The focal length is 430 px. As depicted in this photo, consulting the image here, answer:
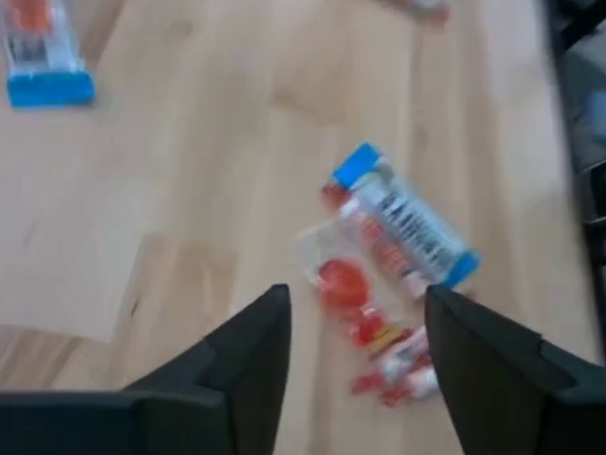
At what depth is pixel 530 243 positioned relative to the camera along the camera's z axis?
0.886 feet

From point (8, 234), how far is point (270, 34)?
0.176 meters

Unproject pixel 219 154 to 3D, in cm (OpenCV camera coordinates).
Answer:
(-4.2, -3.6, 21.7)

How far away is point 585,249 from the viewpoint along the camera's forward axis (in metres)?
0.286

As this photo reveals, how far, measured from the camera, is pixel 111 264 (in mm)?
181

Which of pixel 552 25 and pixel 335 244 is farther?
pixel 552 25

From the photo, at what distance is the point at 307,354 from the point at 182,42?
6.95 inches

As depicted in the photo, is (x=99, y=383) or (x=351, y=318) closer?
(x=99, y=383)

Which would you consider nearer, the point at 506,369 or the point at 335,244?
the point at 506,369

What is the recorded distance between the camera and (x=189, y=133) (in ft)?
0.707

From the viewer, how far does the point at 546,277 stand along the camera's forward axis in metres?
0.264

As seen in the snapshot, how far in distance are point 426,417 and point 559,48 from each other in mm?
352

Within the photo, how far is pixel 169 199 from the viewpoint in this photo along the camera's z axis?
0.200 m

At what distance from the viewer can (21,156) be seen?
185 millimetres

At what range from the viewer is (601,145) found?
12.99 inches

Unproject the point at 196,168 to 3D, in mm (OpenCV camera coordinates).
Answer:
(-51, -29, 210)

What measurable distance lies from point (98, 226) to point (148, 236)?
0.067 ft

